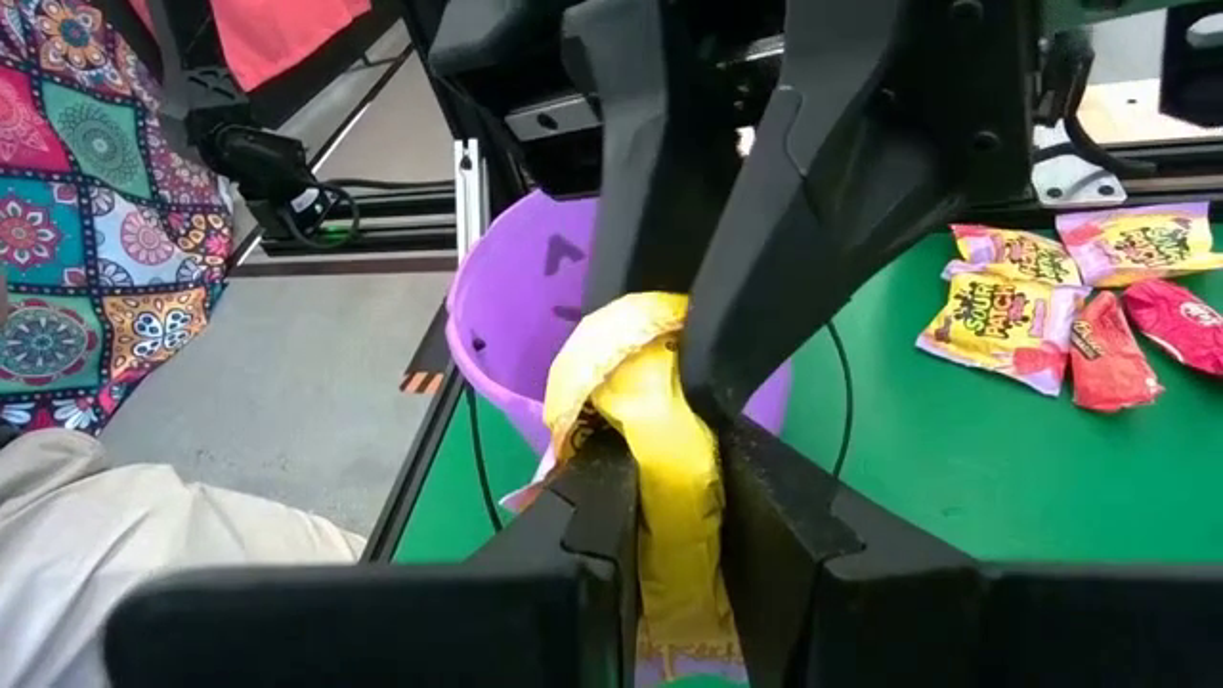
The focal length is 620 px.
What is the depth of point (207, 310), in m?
2.17
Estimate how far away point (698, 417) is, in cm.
9.0
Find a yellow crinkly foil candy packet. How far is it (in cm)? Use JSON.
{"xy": [614, 375], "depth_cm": 9.1}
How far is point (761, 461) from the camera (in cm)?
8.2
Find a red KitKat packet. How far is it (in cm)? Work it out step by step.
Pixel: (1174, 316)
Edges: (1163, 346), (1199, 299)
Size in pixels = √((1199 - 1163)² + (346 - 299)²) = 59 px
Real size ≈ 3.2 cm
Depth = focal length · real size / size in pixels = 620 · 3.2 / 59 = 33.6 cm
